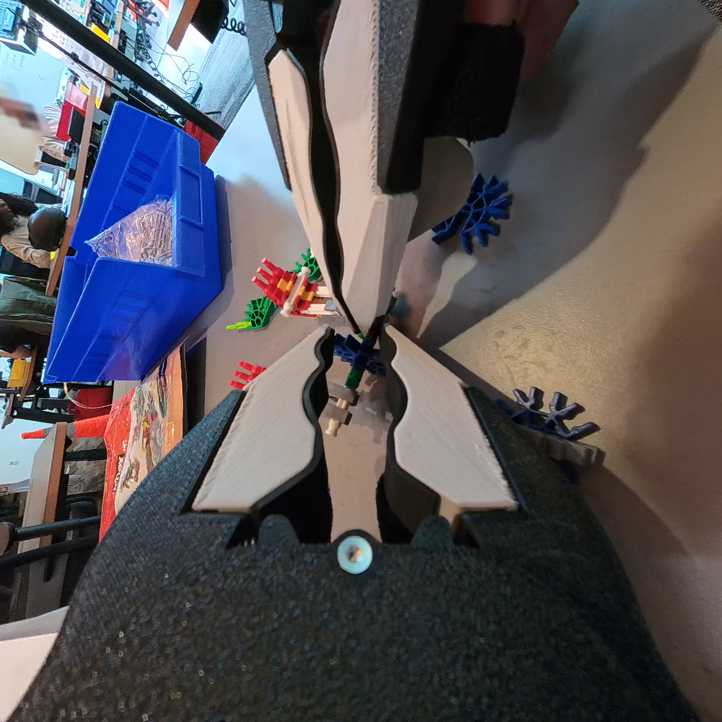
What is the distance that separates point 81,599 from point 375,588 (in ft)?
0.158

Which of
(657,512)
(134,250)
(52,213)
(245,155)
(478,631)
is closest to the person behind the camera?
(478,631)

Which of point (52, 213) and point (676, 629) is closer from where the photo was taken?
point (676, 629)

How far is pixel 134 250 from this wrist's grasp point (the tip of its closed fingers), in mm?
368

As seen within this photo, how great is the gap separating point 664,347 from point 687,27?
11.6 centimetres

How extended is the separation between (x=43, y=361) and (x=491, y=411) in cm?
459.3

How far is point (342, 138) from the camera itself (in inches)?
3.54

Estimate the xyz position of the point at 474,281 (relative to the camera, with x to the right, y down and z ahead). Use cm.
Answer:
(5.4, -3.8, 14.5)

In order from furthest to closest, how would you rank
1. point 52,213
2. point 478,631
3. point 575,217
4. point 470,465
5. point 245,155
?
1. point 52,213
2. point 245,155
3. point 575,217
4. point 470,465
5. point 478,631

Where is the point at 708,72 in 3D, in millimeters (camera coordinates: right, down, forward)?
(118, -98, 103)

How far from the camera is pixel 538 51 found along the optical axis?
11.4 cm

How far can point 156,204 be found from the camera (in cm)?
36.3

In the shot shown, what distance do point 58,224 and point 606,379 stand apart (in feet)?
7.883

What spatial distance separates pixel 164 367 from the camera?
343 mm

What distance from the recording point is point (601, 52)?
12.4 cm

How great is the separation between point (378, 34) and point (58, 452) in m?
1.824

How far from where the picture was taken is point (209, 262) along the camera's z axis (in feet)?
1.028

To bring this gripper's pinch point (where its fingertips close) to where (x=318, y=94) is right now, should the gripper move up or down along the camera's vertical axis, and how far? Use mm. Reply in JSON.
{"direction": "up", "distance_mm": 72}

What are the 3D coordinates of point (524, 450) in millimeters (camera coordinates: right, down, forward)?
(40, 22, 74)

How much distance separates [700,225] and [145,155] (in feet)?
1.619

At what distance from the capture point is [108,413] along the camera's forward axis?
11.308 ft

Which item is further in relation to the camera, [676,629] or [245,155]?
[245,155]

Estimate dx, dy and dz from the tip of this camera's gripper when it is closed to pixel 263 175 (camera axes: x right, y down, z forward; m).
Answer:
(-0.098, -0.170, 0.151)

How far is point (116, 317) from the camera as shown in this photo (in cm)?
31.2

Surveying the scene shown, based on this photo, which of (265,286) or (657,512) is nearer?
(657,512)

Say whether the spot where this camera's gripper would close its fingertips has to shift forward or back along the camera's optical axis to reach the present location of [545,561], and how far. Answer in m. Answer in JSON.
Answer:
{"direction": "back", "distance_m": 0.098}

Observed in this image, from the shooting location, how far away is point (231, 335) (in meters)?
0.297
